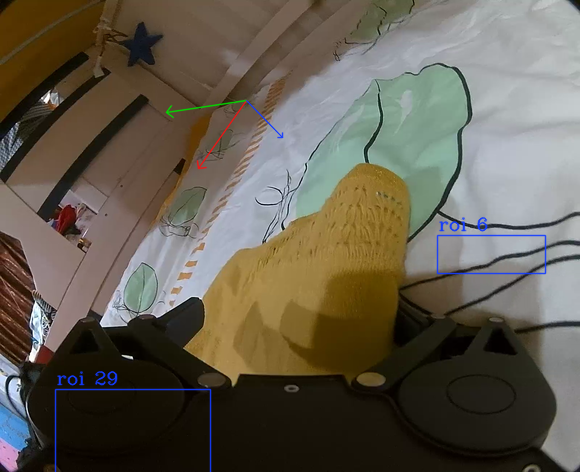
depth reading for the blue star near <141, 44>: 0.826m.
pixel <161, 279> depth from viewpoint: 0.606m.
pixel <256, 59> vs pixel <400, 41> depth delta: 0.518m.
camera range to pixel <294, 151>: 0.408m.
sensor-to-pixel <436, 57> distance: 0.212m.
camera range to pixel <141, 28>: 0.779m.
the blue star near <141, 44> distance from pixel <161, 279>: 1.045m.
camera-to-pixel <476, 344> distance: 0.062m.
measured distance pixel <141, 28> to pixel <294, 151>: 1.101m.
